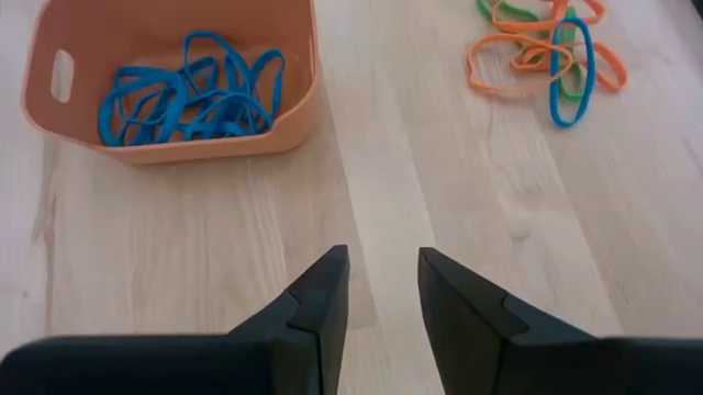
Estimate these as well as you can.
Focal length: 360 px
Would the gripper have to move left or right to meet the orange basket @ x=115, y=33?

left

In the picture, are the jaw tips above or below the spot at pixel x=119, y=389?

above

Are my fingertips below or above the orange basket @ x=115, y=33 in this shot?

below

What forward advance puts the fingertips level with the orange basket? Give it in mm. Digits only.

159

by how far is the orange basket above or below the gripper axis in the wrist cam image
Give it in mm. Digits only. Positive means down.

-77

